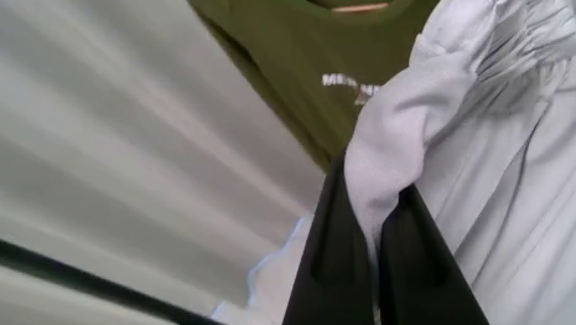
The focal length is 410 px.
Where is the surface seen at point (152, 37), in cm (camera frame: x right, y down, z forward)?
(-30.1, -28.1, 95.0)

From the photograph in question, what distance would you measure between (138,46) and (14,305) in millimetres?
750

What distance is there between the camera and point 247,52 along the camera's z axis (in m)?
0.548

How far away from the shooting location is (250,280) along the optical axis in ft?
4.955

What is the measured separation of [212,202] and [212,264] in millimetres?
243

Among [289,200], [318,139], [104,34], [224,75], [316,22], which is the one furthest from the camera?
[289,200]

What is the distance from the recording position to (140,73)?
0.977 m

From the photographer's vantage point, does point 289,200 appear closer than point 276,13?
No

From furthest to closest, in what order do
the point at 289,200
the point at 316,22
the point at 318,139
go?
the point at 289,200, the point at 318,139, the point at 316,22

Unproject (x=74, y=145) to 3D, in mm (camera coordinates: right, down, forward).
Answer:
(-492, -38, 991)

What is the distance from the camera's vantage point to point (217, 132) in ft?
3.762

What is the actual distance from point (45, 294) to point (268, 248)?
2.234 feet

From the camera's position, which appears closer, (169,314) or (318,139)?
(169,314)

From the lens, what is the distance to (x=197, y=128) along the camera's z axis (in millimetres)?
1117

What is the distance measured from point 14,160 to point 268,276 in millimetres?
865

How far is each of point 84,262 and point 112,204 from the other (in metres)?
0.168

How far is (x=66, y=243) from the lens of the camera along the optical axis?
106.3cm

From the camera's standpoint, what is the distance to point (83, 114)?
96.4cm

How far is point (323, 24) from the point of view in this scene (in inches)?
18.54

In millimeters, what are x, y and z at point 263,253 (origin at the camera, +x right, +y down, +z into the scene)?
(-87, 338, 1502)

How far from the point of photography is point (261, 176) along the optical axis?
1.304m

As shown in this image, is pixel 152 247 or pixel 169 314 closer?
pixel 169 314

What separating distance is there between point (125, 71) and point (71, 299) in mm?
693
